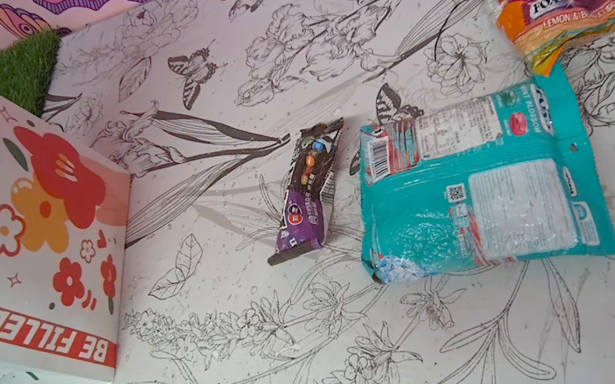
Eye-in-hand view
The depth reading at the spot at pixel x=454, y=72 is 382 millimetres.
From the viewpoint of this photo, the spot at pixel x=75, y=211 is 378 millimetres away.
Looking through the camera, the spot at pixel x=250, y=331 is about 350 millimetres away.
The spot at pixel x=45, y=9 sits 687 millimetres from the camera.
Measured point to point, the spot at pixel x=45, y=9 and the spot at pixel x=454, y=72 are 634 millimetres apart.
